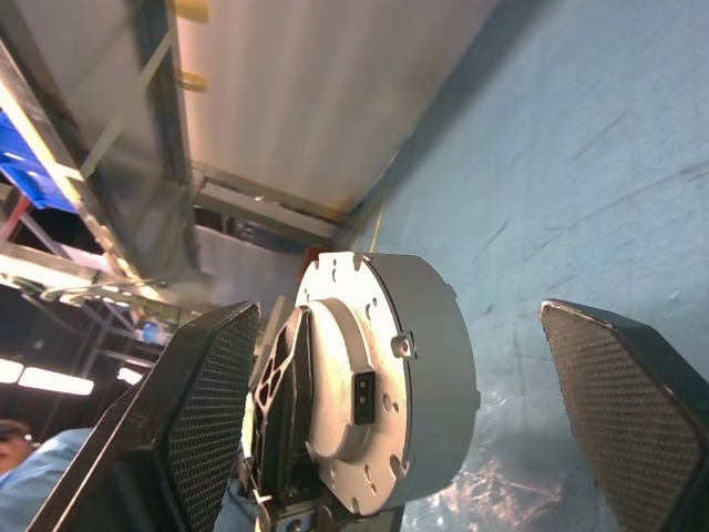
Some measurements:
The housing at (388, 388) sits 4.3 in from the camera.
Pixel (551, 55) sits 14.4 in from the camera.
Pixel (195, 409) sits 2.7 in from the camera.
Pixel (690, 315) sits 7.1 in from the camera.
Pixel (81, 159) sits 18.5 in from the camera.
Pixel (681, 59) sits 9.0 in from the camera.
